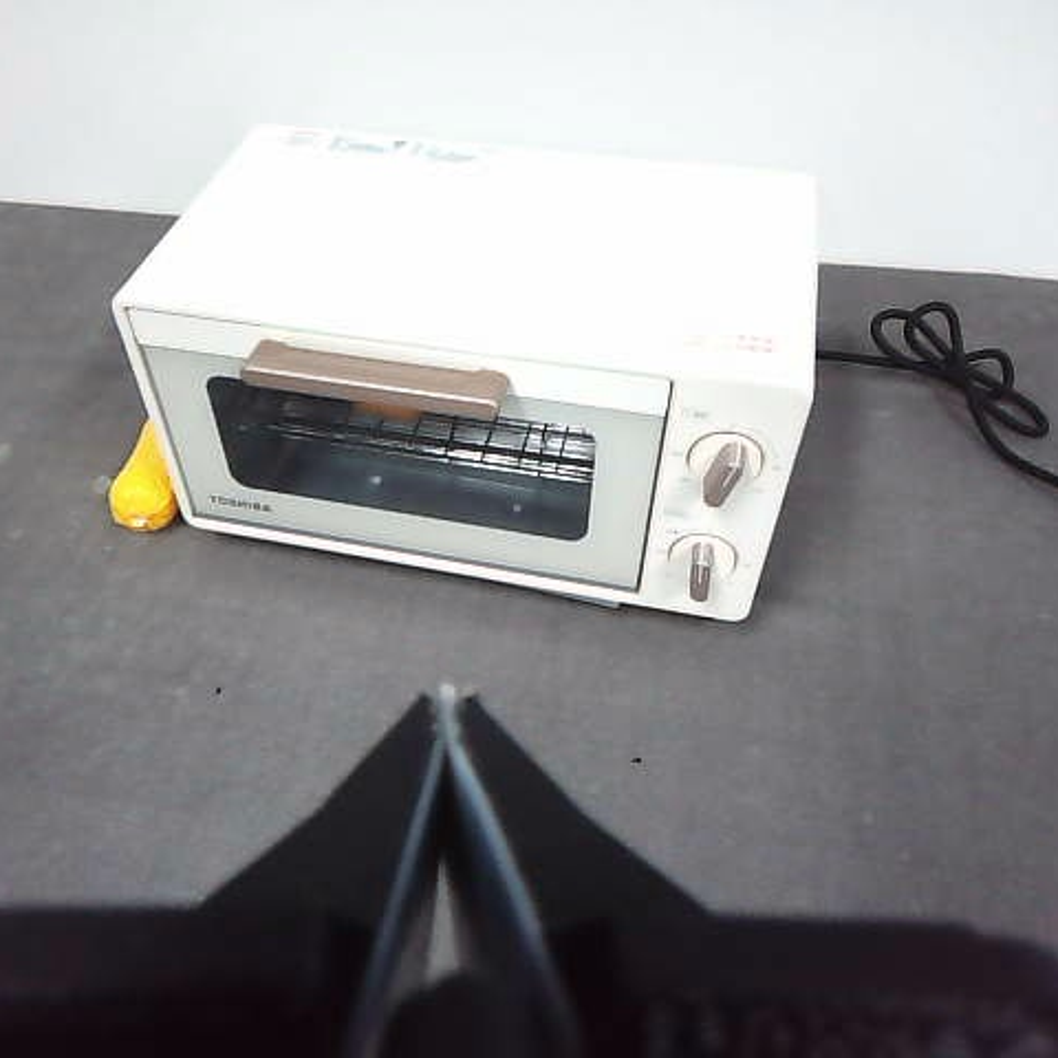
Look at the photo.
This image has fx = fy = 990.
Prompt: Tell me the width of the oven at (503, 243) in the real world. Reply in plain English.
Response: Around 35.5 centimetres across.

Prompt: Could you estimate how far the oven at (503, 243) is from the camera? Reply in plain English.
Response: Its depth is about 54.6 centimetres.

